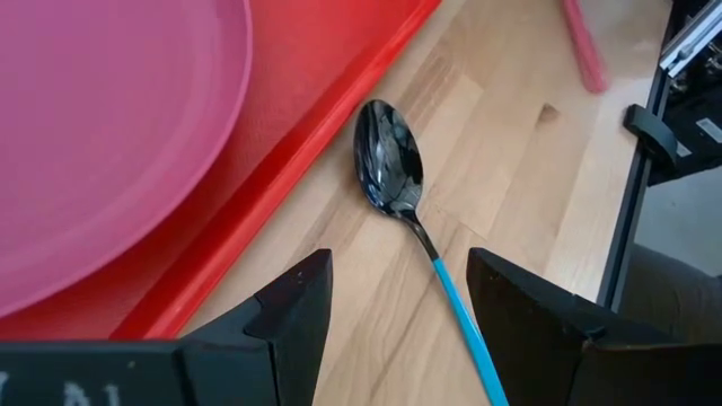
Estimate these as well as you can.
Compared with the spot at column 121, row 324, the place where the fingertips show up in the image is higher.
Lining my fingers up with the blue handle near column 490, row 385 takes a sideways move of 58 millimetres right.
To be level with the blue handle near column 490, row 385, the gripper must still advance 55 millimetres.
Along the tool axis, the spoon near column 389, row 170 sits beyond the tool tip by 90 millimetres.
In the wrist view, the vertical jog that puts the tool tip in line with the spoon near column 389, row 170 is 8 millimetres up.
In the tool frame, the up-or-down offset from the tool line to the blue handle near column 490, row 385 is 103 millimetres down.
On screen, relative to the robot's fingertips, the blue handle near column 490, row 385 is lower.
